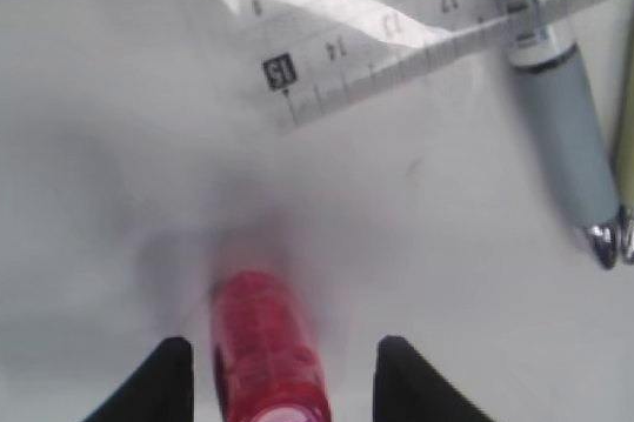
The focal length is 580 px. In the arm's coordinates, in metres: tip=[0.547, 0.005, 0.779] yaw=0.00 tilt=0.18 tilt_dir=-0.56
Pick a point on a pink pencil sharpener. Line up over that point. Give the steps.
Pink pencil sharpener: at (267, 375)
Where the gripper would land: (285, 380)
Offset right in the image: about -0.005 m
Offset up in the image: about 0.015 m
Image right, in the arm's axes = (cos(yaw), sin(yaw)) = (cos(0.00), sin(0.00)) = (1.000, 0.000)
Image up, in the arm's axes = (-sin(yaw), cos(yaw)) = (0.000, 1.000)
Move = offset right * image right + offset up * image up = -0.005 * (1.000, 0.000) + 0.015 * (0.000, 1.000) = (-0.005, 0.015) m
New position = tip + move = (0.547, 0.005) + (-0.005, 0.015) = (0.542, 0.020) m
Distance to move = sqrt((-0.005)^2 + 0.015^2) = 0.016 m
Lined up before the move (within 0.02 m)? 0.016 < 0.02, so yes
